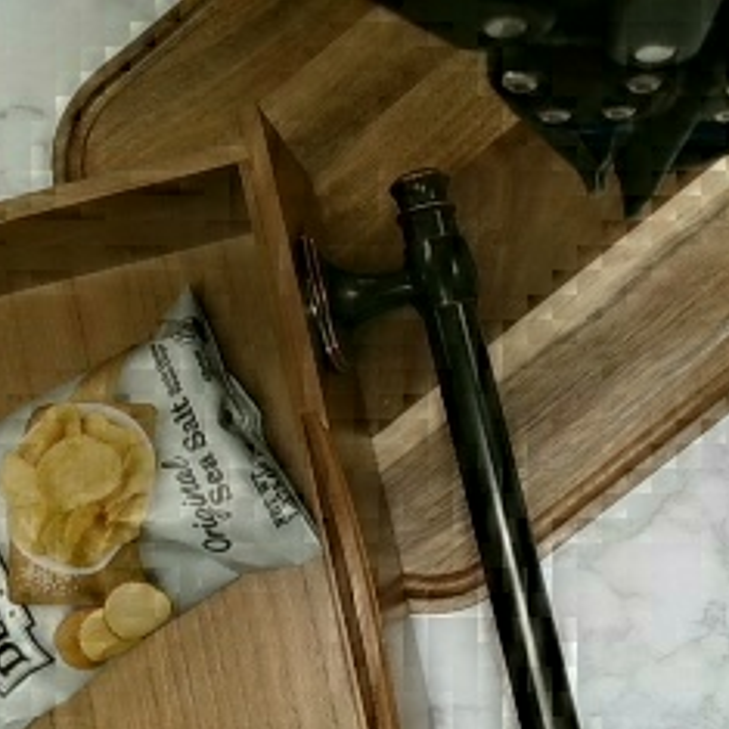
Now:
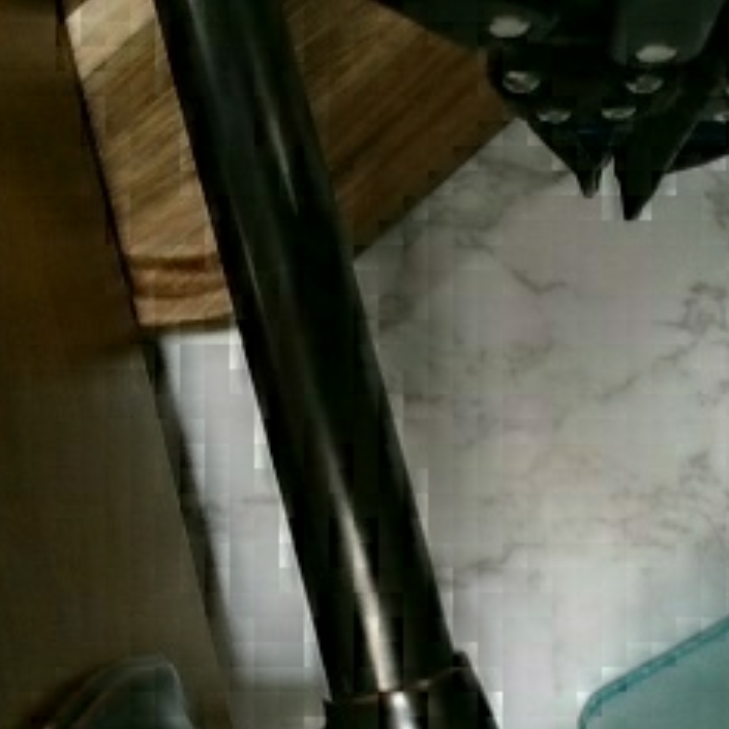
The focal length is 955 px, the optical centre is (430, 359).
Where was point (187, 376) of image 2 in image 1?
[426, 634]
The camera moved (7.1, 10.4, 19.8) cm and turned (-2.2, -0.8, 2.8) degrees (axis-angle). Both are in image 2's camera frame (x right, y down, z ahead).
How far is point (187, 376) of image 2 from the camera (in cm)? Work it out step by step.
Same point in image 1: (426, 634)
Lens distortion: small
Without the rotation = (426, 634) rotated by (2.2, 0.8, -2.8) degrees = (452, 594)
Disparity in x = 452 − 187 = 265 px
Pixels from centre = 452 − 430 = 22 px
Depth = (focal length × move right − pixels from centre × move ahead) ÷ disparity = (955 × 7.1 − 22 × 19.8) ÷ 265 = (6780.5 − 435.6) ÷ 265 = 6344.9 ÷ 265 = 23.9 cm
